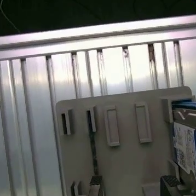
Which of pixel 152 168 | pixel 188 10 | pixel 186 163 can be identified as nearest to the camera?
pixel 186 163

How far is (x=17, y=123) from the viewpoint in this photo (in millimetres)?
351

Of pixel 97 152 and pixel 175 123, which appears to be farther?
pixel 97 152

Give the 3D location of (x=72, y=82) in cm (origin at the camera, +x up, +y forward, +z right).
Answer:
(2.4, 34.3, -4.0)

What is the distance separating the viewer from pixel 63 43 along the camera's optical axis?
34.9 centimetres

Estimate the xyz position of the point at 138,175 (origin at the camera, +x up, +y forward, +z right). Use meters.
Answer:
(-0.119, 0.325, 0.061)

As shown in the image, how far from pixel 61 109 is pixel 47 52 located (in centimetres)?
9.7

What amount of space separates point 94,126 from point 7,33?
110.9 centimetres

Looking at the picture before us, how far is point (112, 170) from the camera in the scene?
1.079ft

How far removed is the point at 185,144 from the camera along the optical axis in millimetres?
249

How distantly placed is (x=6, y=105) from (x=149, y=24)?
0.26 metres

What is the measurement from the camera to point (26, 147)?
34.8 cm

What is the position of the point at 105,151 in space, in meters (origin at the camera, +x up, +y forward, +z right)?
(-0.082, 0.330, 0.012)

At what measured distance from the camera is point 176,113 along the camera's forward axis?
272mm

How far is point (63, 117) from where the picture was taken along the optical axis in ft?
1.04

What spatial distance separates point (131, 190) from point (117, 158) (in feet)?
0.18

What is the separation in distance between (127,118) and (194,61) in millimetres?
138

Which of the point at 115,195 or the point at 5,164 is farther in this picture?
the point at 5,164

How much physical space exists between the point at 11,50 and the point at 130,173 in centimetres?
26.7

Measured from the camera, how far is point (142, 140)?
0.32 metres

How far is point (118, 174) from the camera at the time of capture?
0.33m

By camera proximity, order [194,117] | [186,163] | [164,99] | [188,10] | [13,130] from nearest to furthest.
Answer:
[194,117] < [186,163] < [164,99] < [13,130] < [188,10]

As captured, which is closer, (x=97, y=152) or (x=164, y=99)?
(x=164, y=99)
